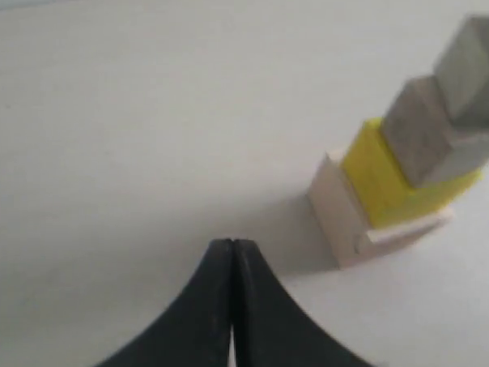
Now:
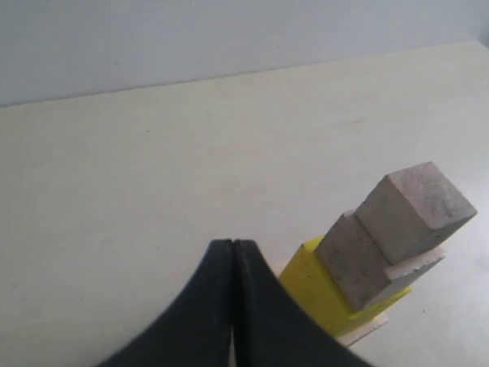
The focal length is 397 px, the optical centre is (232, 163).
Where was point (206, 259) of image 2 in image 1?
on the gripper
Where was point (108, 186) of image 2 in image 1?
[186, 77]
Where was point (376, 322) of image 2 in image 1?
[440, 215]
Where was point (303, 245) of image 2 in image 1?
[365, 123]
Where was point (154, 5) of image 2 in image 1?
out of view
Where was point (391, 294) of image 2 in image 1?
[456, 173]
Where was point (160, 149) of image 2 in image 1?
[238, 45]
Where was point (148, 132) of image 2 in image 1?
[227, 28]
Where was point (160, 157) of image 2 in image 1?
[237, 53]
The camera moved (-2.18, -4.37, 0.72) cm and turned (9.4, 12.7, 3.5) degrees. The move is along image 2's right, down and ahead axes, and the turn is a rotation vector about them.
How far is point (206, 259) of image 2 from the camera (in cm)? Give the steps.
In image 1: it moves with the camera, so can't triangulate
Depth by eye ≈ 10.1 cm
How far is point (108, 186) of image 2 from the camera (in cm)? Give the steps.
In image 1: (186, 77)
Lens distortion: small
With the camera's turn undone = (186, 77) rotated by (-9.4, -12.7, -3.5) degrees = (91, 147)
Shift in y = 147 - 186 = -39 px
Pixels from centre = 147 - 163 = -16 px
Depth = (focal length × move down - pixels from centre × move ahead) / shift = (397 × (-4.37) - (-16) × 0.72) / (-39) = (-1734.89 - (-11.52)) / (-39) = -1723.37 / (-39) = 44.2 cm
